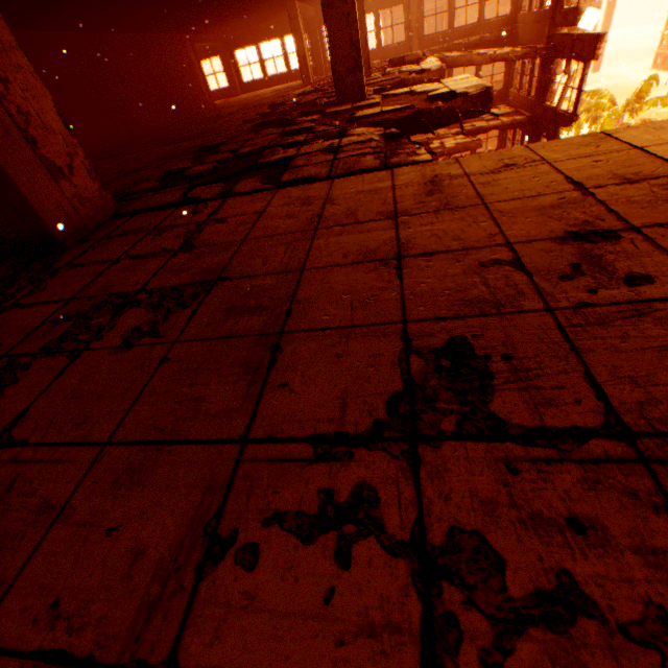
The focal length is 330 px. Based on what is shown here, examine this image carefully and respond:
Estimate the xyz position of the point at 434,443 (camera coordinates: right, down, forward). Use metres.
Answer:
(0.30, 0.32, 0.99)

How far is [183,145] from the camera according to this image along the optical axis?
7.41 m

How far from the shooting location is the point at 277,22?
17.2 meters

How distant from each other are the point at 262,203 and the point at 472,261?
6.99 ft

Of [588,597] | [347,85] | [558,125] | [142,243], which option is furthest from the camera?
[558,125]

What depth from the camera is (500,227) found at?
73.7 inches

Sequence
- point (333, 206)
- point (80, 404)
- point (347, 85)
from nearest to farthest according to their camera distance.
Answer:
point (80, 404)
point (333, 206)
point (347, 85)

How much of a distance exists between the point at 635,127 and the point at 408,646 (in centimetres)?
371

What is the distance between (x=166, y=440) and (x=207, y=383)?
27cm

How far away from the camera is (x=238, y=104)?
13883 mm

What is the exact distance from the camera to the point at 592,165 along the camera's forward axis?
2250 millimetres

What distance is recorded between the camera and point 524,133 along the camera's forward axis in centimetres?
1636

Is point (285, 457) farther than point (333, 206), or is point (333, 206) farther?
point (333, 206)

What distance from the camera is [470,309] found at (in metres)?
1.40

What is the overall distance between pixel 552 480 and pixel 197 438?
3.56 feet

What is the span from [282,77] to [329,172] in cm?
2019

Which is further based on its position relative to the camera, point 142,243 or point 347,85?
point 347,85

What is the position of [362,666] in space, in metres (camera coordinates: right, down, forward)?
(0.06, 0.66, 0.66)

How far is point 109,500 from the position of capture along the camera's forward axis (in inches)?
41.7

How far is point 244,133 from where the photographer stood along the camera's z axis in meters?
6.80

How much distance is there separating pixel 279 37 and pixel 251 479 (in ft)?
76.5

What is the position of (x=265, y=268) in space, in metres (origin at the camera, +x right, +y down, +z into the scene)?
(-0.42, -0.40, 2.06)
